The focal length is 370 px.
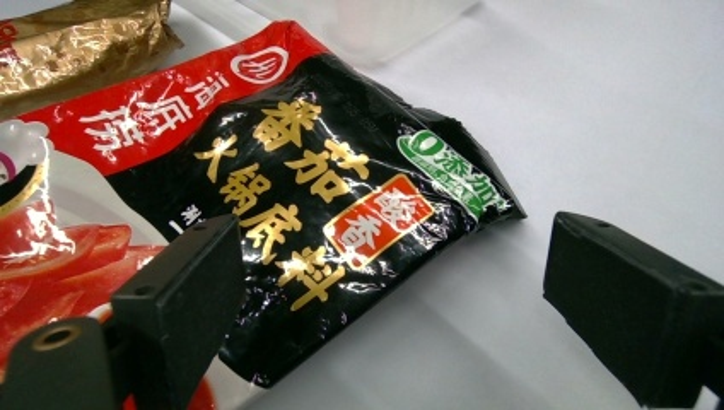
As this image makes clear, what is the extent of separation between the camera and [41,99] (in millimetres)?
167

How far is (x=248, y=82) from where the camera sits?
0.156 metres

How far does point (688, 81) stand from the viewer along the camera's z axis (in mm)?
209

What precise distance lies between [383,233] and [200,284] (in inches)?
2.22

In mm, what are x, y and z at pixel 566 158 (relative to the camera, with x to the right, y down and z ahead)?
(97, -22, 174)

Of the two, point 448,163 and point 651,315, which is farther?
point 448,163

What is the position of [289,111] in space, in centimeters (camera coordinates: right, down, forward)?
(-2.6, -3.4, 13.4)

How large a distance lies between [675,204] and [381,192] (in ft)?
0.445

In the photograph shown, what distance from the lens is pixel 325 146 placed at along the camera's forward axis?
0.125 metres

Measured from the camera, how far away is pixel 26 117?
0.448ft

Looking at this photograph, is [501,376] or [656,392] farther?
[501,376]

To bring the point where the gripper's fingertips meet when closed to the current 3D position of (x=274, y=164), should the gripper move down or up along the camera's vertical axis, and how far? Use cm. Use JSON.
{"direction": "up", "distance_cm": 2.0}

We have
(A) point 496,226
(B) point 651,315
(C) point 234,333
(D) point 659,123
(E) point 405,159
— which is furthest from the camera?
(D) point 659,123

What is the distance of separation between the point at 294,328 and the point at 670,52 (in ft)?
0.901

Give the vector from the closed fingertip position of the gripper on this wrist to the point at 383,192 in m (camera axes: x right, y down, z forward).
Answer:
(-0.002, -0.011, 0.005)

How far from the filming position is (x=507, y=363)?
12.1 centimetres

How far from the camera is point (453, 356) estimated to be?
12.2 cm

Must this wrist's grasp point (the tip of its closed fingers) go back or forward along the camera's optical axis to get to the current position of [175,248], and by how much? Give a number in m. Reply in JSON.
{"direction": "back", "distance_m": 0.040}

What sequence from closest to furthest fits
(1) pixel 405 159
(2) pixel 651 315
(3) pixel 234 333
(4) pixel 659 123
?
(2) pixel 651 315
(3) pixel 234 333
(1) pixel 405 159
(4) pixel 659 123

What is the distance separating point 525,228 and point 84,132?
17.5cm

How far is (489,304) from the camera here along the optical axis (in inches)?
5.22

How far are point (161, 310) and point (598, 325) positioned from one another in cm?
8.2

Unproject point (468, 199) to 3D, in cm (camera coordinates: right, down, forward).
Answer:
(3.5, -0.2, 11.9)

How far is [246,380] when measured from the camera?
0.095 metres

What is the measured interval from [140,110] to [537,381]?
176mm

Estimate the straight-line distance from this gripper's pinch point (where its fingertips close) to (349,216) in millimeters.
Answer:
13

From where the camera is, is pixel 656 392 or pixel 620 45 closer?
pixel 656 392
